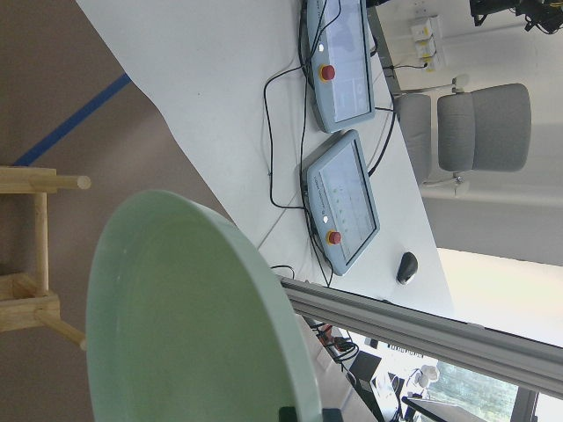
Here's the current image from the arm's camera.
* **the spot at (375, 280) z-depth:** 1189 mm
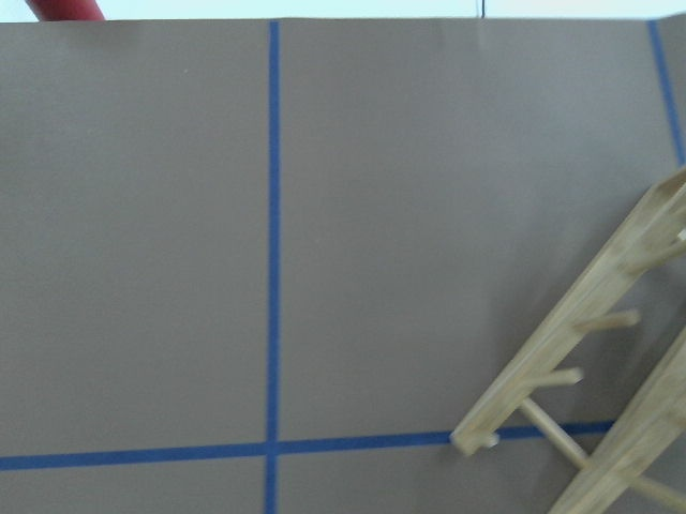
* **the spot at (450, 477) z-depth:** 387 mm
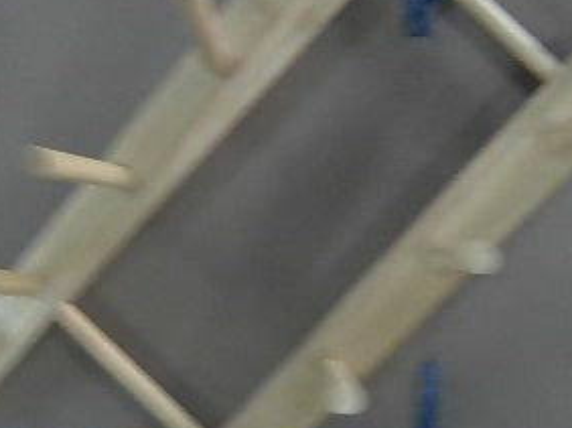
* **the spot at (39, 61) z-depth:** 402 mm
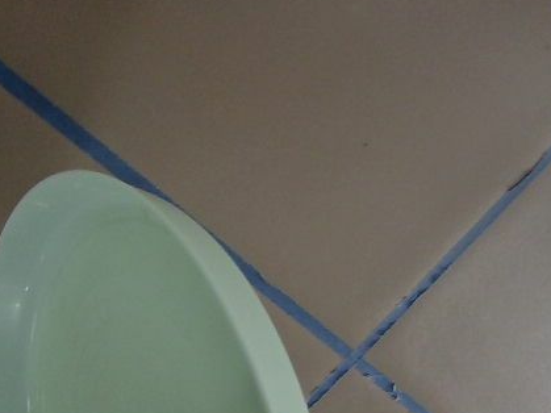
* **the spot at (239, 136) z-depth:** 352 mm
